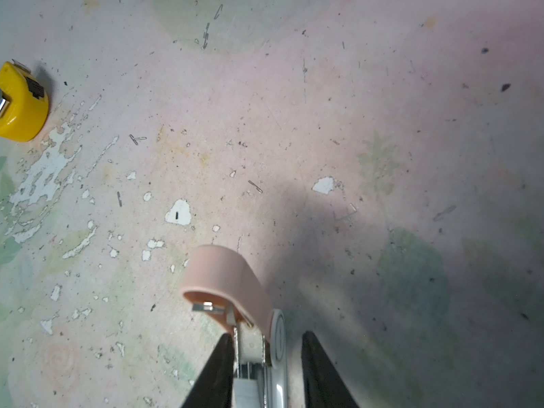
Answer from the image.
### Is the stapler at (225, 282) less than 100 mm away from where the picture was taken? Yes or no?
yes

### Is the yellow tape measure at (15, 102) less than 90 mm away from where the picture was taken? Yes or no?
no

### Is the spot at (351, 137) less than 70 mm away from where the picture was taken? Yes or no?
no

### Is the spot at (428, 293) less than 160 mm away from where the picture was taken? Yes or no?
yes

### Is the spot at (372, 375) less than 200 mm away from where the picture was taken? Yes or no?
yes

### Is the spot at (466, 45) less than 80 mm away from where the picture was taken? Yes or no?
no

